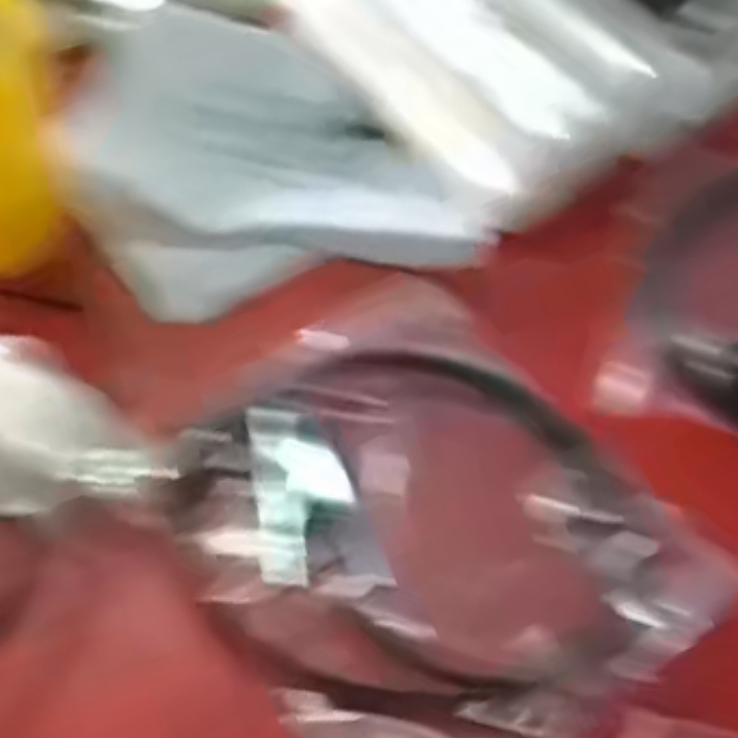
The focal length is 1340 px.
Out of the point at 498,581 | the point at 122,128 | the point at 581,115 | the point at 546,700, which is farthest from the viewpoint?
the point at 122,128

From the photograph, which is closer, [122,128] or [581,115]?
[581,115]

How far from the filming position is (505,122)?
87.5cm

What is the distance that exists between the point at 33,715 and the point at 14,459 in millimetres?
145

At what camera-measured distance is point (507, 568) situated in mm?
771

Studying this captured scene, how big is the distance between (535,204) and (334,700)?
1.129 ft

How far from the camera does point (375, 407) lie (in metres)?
0.793

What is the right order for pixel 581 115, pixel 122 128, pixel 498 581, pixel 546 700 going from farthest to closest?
pixel 122 128, pixel 581 115, pixel 498 581, pixel 546 700

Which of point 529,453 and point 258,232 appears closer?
point 529,453

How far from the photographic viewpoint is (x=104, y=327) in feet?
2.794

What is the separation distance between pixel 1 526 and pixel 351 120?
0.374m

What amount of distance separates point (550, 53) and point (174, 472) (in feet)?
1.298

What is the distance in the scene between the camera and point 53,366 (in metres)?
0.813

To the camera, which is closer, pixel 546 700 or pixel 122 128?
pixel 546 700

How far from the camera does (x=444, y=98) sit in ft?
2.939

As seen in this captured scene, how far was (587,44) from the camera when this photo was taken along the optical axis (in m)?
0.933

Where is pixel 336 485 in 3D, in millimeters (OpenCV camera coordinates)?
(-19, 68, 773)

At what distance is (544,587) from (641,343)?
0.166m

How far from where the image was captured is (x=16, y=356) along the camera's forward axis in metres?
0.805

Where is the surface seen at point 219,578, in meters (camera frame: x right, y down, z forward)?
(-0.081, 0.113, 0.716)

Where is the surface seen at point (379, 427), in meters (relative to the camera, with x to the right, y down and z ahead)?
(0.006, 0.035, 0.792)

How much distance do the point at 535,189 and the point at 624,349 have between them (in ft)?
0.386

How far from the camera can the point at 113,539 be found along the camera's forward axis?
735 millimetres
